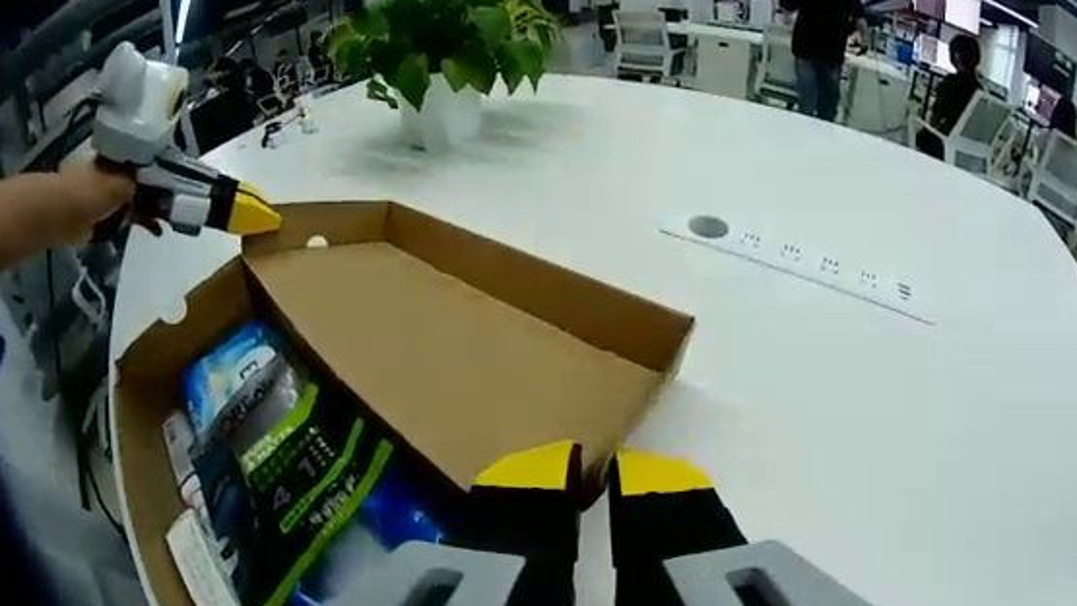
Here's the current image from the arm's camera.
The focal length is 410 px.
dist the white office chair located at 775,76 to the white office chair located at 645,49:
1046 millimetres
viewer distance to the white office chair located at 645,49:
2920 millimetres
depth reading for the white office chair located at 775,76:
2561 millimetres
